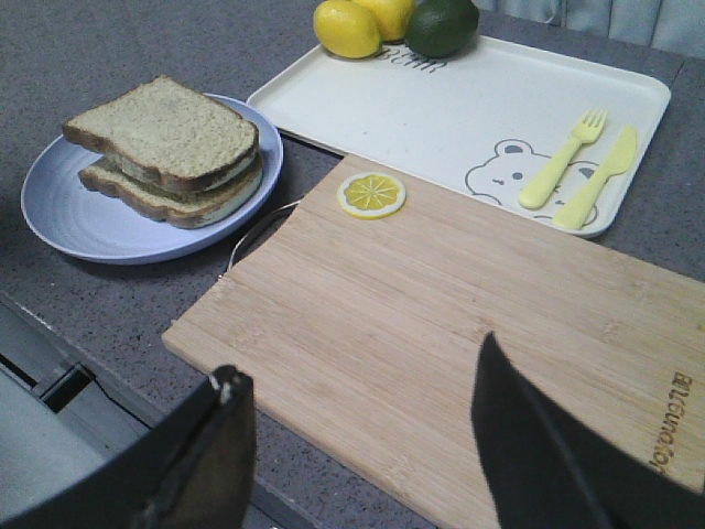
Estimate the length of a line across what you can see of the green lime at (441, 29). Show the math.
Physical size ≈ 7.6 cm
Edge pixels: (408, 29), (476, 29)
Apparent size = 476 − 408 = 68 px
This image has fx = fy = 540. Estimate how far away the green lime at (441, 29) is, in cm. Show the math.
Depth = focal length × physical size ÷ apparent size = 540 × 7.6 ÷ 68 = 60.4 cm
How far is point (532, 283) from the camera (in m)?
0.394
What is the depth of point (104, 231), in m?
0.467
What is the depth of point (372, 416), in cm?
33.2
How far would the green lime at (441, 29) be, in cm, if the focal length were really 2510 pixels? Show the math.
Depth = focal length × physical size ÷ apparent size = 2510 × 7.6 ÷ 68 = 280.5 cm
